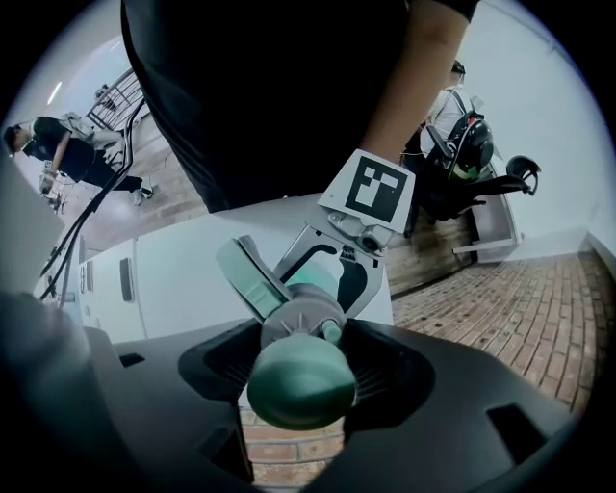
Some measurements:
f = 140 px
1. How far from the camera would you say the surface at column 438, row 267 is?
113.5 cm.
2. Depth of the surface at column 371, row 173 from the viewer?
11.3 cm.
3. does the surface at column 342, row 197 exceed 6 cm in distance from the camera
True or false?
True.
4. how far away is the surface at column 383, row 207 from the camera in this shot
12.1 cm.
